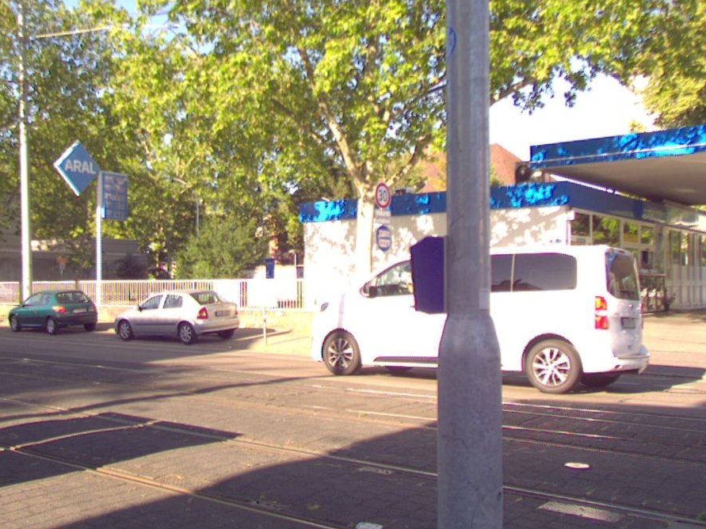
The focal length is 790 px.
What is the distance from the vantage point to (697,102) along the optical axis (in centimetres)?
5201

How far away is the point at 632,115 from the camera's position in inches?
2508

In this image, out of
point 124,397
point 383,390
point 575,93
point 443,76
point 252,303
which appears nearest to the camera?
point 443,76

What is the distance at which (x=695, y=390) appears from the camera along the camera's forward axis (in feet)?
37.6

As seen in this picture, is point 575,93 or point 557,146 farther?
point 557,146

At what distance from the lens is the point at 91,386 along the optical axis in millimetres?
10427

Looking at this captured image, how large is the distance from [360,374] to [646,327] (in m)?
4.56

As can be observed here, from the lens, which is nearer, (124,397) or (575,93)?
(124,397)

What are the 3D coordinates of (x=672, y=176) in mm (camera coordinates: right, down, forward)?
(10023, -2727, 26619)

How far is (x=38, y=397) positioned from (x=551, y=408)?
236 inches

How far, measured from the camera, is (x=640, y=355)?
385 inches

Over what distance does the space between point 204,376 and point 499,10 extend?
1027 centimetres

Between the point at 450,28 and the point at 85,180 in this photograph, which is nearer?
the point at 450,28

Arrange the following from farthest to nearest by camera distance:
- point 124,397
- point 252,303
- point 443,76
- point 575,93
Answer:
point 252,303, point 575,93, point 124,397, point 443,76

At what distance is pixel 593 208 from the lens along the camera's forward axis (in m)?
25.3

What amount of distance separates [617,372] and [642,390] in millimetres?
1190

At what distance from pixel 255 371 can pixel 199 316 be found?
8378mm

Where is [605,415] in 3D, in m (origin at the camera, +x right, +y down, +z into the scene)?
(3.02, 1.78, 9.98)

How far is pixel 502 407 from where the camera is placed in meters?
8.88

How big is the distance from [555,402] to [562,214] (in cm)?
1509

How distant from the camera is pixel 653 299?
9809 millimetres

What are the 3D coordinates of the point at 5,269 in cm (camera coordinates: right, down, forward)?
(-2214, 29, 4807)

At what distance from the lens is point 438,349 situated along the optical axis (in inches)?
442
